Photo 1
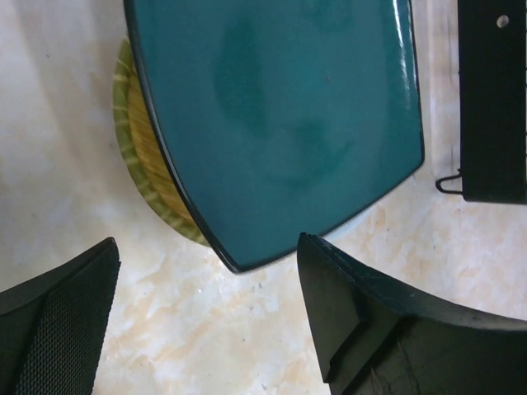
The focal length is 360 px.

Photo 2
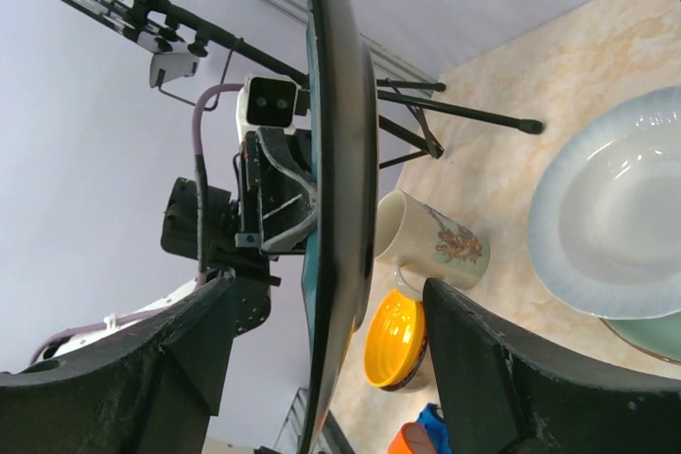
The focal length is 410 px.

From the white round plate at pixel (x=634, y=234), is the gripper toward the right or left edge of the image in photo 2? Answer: left
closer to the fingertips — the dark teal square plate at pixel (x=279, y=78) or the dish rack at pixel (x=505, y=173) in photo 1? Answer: dark teal square plate
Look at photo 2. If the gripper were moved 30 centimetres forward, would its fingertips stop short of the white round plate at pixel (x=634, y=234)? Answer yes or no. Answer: no
